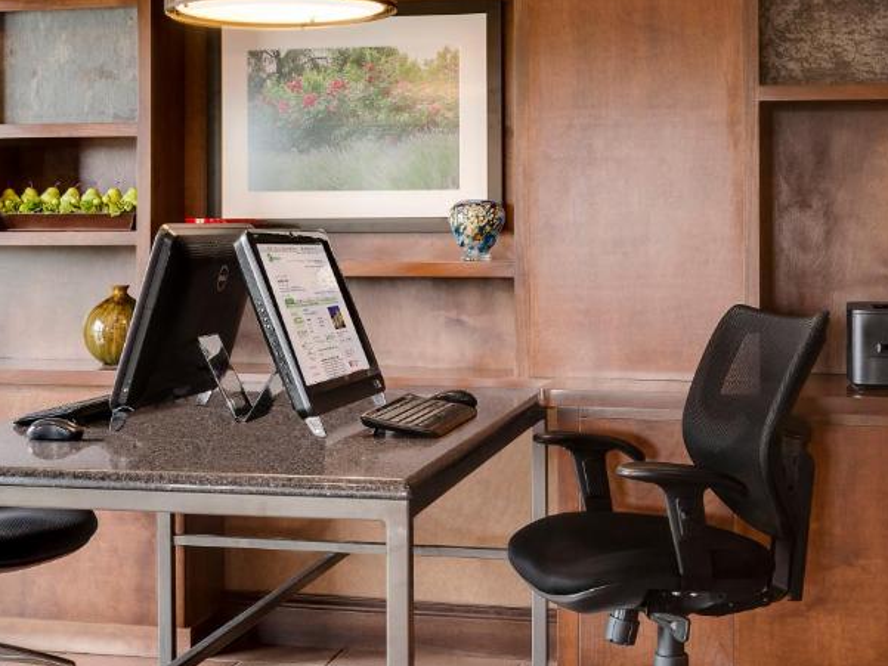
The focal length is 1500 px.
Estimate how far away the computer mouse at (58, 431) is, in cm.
281.3
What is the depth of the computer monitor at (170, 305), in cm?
298.8
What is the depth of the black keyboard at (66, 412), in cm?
311.9
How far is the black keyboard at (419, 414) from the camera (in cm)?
296.3
